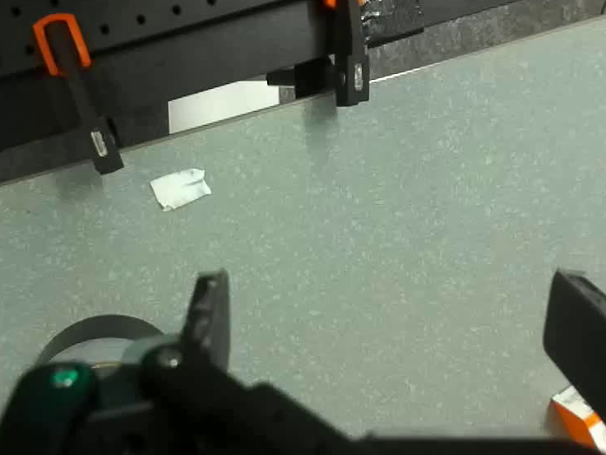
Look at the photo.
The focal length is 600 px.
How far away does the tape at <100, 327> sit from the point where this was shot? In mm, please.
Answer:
434
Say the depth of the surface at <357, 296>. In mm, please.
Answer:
510
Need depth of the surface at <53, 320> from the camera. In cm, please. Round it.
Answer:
45
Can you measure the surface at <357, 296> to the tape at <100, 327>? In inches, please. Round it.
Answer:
8
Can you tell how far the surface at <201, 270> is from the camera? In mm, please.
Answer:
473
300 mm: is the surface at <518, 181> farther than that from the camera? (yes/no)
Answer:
yes
